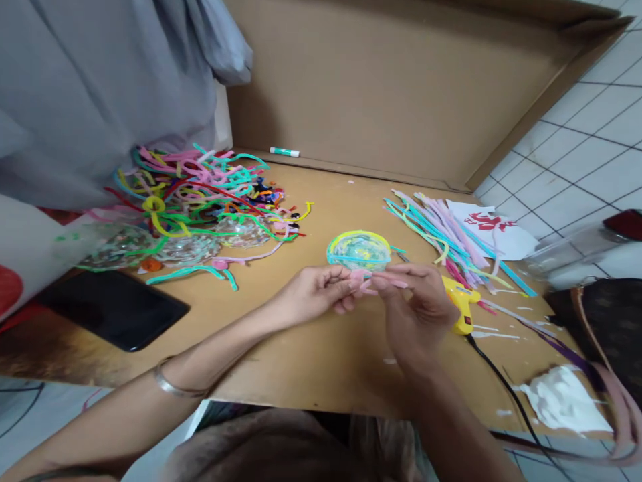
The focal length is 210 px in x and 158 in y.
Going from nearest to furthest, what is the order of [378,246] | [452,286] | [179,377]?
[179,377]
[378,246]
[452,286]

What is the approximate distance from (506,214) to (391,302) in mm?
635

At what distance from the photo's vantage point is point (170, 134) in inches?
15.56

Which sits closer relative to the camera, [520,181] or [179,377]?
[179,377]

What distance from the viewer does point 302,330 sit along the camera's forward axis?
0.919 ft

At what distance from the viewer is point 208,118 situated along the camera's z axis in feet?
1.46

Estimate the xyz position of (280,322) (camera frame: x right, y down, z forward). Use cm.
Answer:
(-3.9, 10.6, 20.5)

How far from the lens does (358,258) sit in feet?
1.02

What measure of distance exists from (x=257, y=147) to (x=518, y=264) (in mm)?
839

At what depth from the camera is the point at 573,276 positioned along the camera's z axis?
41.5cm

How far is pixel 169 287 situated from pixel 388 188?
0.62 m

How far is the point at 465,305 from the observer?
0.34 meters

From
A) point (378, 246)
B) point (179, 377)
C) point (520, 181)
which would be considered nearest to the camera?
point (179, 377)

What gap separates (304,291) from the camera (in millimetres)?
216

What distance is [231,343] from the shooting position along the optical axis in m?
0.20

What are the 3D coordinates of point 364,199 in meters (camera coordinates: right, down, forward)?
(0.123, -0.153, 0.593)

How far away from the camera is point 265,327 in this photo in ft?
0.68

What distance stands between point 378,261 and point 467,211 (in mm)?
490

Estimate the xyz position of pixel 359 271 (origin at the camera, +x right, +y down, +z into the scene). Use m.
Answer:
(0.046, 0.049, 0.246)

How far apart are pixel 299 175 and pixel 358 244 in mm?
457

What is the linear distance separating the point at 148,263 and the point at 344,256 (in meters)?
0.32
